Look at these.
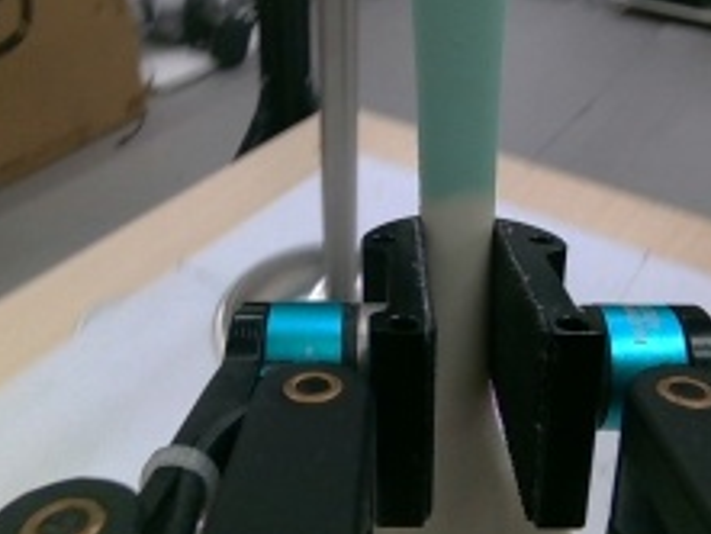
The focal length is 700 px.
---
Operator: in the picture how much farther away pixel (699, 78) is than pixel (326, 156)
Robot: About 205.7 cm.
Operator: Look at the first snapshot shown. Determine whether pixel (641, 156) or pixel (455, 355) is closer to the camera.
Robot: Pixel (455, 355).
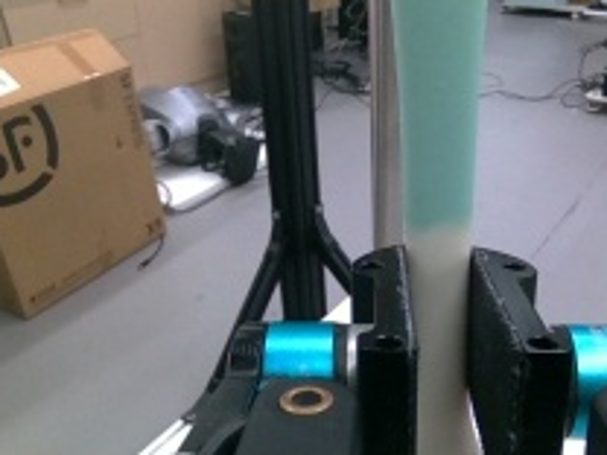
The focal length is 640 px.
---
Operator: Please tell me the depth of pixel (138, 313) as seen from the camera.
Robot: About 170.1 cm.
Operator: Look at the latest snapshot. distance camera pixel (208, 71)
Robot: About 321.5 cm.
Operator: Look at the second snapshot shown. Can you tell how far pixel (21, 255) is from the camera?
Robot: About 166.0 cm.
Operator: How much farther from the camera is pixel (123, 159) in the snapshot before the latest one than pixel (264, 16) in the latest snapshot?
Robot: 61.3 cm.
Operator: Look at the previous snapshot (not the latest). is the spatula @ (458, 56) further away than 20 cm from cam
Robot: No.
